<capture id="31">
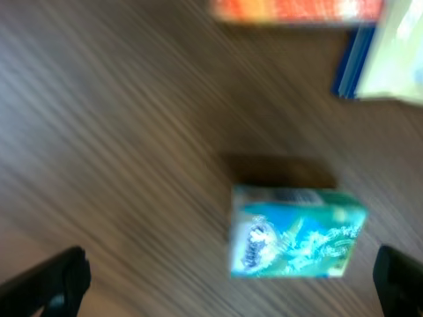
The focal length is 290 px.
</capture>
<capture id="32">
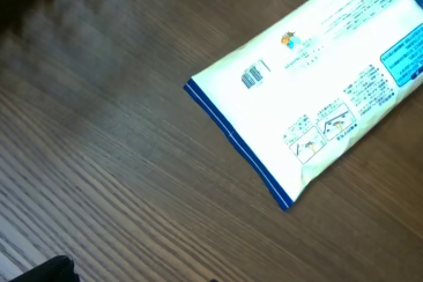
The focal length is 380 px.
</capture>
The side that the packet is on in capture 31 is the right.
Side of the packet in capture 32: right.
